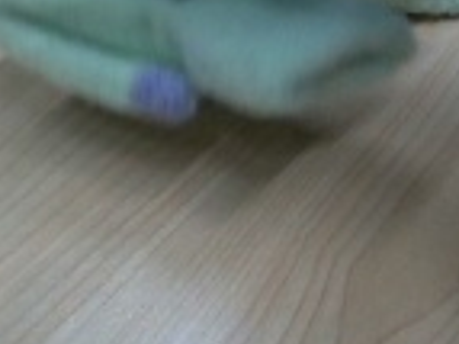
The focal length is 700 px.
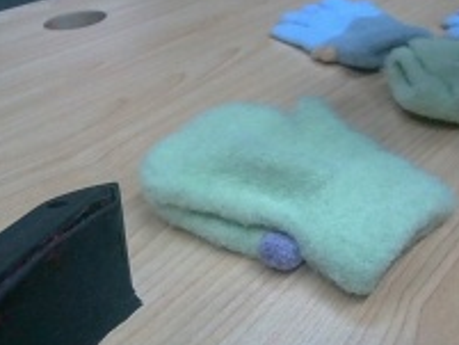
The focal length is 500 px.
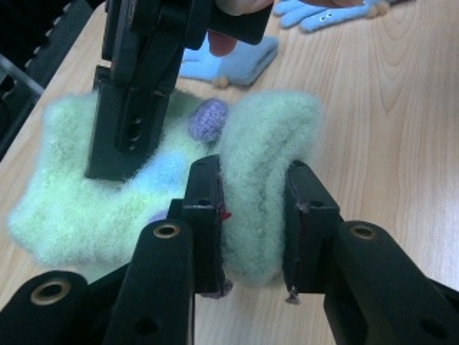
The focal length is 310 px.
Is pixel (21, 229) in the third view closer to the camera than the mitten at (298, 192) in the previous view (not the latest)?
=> Yes
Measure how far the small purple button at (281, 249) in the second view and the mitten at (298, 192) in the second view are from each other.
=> Around 2.5 cm
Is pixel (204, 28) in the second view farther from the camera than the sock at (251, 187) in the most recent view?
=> Yes
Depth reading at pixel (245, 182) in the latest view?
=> Around 8.2 cm
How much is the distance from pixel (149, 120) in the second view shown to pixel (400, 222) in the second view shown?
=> Around 16.5 cm
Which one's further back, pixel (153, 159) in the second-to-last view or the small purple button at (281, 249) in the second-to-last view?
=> Pixel (153, 159) in the second-to-last view
